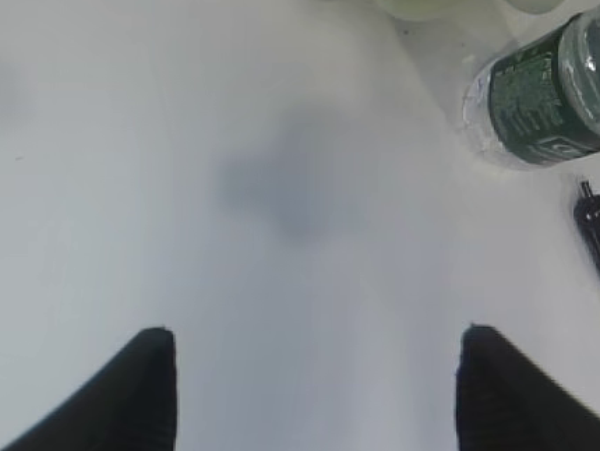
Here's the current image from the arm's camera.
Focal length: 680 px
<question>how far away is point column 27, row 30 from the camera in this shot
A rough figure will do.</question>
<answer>Looks like 29 centimetres.</answer>
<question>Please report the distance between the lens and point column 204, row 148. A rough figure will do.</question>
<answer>I'd estimate 31 centimetres.</answer>
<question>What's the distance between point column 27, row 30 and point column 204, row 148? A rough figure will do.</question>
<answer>About 9 centimetres apart.</answer>
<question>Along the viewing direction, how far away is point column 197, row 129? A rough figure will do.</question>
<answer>It's about 31 centimetres away.</answer>
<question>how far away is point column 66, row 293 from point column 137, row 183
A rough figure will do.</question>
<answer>Roughly 5 centimetres.</answer>
